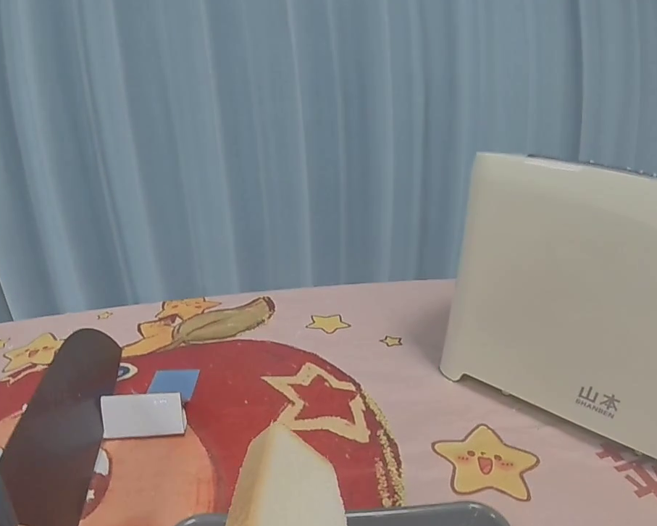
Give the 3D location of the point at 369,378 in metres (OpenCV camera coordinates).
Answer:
(0.032, 0.085, 0.277)

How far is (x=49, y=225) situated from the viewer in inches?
31.62

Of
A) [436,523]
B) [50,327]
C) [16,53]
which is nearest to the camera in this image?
[436,523]

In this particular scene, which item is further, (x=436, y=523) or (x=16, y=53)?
(x=16, y=53)

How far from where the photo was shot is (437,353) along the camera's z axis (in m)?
0.313

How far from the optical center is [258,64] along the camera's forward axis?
2.678ft

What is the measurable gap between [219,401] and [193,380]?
0.126 feet

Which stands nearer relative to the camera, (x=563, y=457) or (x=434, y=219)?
(x=563, y=457)

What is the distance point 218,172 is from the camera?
0.864 metres

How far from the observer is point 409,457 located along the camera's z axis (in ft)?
0.652

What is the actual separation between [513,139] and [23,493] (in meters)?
1.134

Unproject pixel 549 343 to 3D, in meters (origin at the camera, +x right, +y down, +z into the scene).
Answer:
(0.139, 0.043, 0.222)

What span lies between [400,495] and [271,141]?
821mm

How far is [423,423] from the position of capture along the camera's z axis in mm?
227

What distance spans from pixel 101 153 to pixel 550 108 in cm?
112.3

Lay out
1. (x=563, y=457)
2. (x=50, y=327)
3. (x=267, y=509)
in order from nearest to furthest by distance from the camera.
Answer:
(x=267, y=509), (x=563, y=457), (x=50, y=327)

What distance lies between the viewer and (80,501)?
0.142m

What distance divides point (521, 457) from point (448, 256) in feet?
2.937

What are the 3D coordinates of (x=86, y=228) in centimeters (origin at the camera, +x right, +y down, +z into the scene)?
(-59.3, -11.4, 83.5)

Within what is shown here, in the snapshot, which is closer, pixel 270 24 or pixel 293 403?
pixel 293 403

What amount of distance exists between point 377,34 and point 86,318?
33.12 inches

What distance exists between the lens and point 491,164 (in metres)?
0.234

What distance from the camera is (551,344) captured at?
0.723 feet
